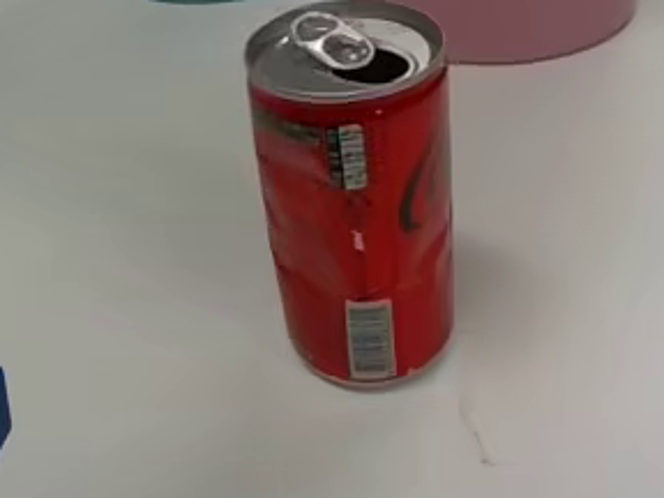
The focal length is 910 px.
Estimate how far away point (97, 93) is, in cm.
43.5
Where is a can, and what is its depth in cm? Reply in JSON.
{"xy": [351, 192], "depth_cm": 22.7}
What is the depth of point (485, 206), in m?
0.34
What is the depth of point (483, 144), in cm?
37.2
